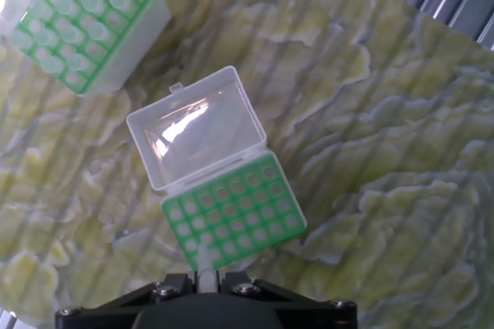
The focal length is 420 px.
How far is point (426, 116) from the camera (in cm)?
51.7
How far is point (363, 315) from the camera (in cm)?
56.8
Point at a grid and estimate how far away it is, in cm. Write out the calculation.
Pixel: (234, 214)
Endpoints: (179, 241), (290, 190)
Span in pixels = √((290 - 179)² + (241 - 190)²) = 122 px
Physical span ≈ 12.2 cm
Depth = focal length × physical span / span in pixels = 420 × 12.2 / 122 = 42.0 cm
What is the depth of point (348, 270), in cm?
55.7
